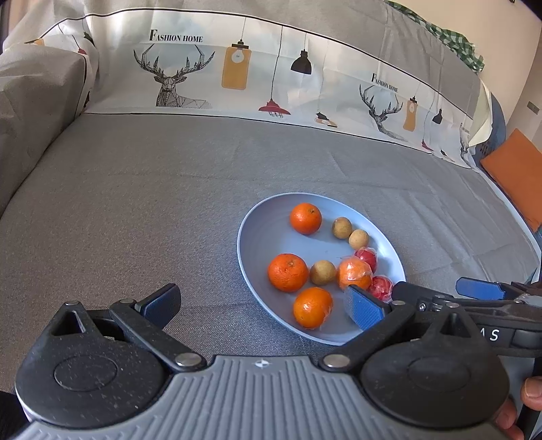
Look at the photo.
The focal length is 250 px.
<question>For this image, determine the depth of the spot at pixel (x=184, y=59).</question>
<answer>18.6 inches</answer>
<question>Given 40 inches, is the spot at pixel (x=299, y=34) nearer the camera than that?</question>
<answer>yes</answer>
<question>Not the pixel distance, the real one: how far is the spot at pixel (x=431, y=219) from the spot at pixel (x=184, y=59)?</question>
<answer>25.1 inches</answer>
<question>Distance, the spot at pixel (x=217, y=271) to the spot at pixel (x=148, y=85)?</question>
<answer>18.9 inches</answer>
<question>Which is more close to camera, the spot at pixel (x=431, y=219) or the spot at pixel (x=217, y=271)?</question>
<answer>the spot at pixel (x=217, y=271)</answer>
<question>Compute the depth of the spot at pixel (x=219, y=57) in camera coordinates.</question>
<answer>19.3 inches</answer>
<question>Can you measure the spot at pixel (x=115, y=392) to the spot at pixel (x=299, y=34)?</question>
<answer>27.7 inches</answer>
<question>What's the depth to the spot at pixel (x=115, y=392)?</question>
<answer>1.7 inches</answer>
